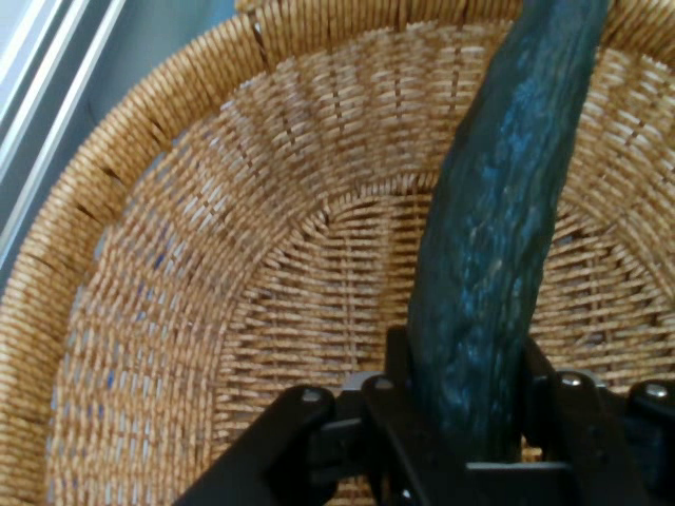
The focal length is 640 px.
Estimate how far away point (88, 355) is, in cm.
20.9
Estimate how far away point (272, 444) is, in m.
0.117
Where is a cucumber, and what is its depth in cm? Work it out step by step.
Pixel: (496, 242)
Edge pixels: (430, 207), (553, 232)
Size in pixels = √((553 - 430)² + (232 - 207)²) = 126 px
True size ≈ 3.0 cm
Depth = focal length · true size / size in pixels = 640 · 3.0 / 126 = 15.2 cm
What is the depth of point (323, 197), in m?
0.255
